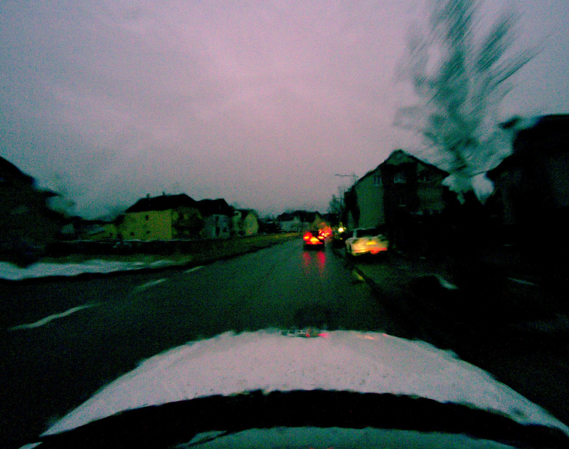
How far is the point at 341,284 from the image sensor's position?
7647 millimetres

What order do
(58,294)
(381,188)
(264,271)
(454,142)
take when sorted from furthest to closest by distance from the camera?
(381,188) → (264,271) → (58,294) → (454,142)

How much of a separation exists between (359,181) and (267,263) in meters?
23.7

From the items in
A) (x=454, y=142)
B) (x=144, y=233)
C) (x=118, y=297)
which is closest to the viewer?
(x=454, y=142)

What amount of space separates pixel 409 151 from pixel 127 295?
23.9 feet

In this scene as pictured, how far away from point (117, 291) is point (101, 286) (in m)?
1.01

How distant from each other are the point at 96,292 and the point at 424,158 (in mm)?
8353

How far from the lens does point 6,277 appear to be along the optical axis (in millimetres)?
9094

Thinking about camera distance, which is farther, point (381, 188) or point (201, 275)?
point (381, 188)

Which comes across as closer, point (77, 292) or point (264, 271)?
point (77, 292)

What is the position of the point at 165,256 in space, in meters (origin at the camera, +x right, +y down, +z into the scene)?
(-5.64, 1.51, 12.95)

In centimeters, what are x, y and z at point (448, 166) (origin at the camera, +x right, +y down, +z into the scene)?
(292, -102, 458)

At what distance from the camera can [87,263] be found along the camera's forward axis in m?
12.3

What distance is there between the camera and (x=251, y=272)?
386 inches

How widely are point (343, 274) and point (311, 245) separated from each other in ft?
43.1

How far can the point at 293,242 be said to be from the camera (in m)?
22.8

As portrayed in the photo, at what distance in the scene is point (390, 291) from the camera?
6.40 meters

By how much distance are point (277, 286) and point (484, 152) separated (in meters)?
5.48

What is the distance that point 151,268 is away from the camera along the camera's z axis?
413 inches

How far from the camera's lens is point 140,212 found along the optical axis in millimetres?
54578

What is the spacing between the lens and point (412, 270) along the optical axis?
8992 millimetres

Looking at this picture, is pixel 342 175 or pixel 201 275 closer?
pixel 201 275

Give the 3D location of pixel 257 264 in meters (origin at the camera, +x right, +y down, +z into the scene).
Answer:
(-1.20, 1.82, 12.18)
